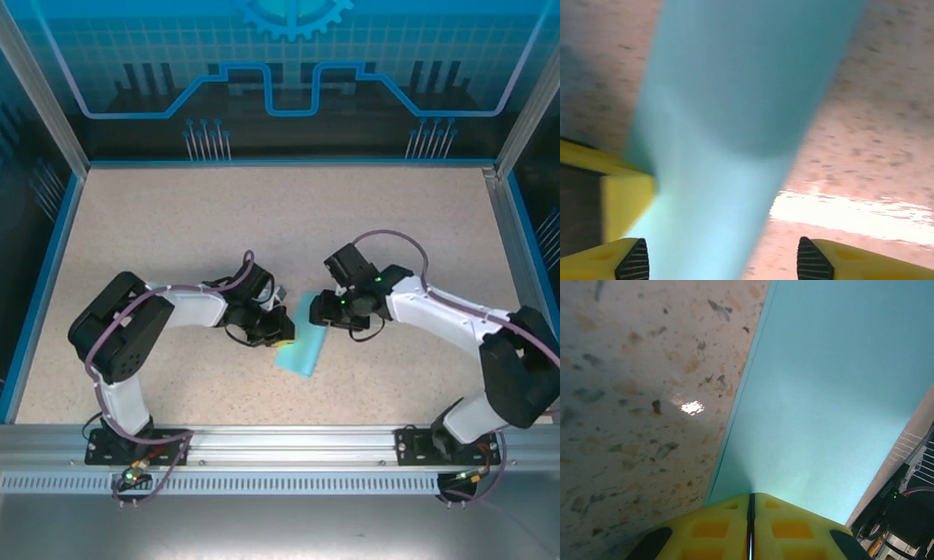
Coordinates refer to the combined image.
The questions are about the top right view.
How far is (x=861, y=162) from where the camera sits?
14.1cm

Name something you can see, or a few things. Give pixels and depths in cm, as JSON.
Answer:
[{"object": "paper", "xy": [742, 93], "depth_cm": 14.8}]

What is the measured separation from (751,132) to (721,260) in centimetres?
7.2

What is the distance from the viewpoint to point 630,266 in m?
0.076

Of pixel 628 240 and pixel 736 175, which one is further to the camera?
pixel 736 175

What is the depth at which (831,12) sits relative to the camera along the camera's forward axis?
129mm

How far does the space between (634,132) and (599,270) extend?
112 millimetres

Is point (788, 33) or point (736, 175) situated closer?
point (788, 33)

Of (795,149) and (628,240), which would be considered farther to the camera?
(795,149)

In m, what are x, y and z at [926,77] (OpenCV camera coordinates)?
(0.065, -0.023, 0.126)

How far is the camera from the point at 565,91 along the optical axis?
179 millimetres

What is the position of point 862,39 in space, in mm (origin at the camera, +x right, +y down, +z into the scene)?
(43, -38, 128)

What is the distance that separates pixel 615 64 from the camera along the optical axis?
0.538 feet

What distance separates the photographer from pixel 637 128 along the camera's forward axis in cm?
17.0

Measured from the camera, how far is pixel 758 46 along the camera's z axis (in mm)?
140

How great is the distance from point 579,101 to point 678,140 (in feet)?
0.209

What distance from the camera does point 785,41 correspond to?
0.449ft

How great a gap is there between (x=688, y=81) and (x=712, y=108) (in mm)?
17
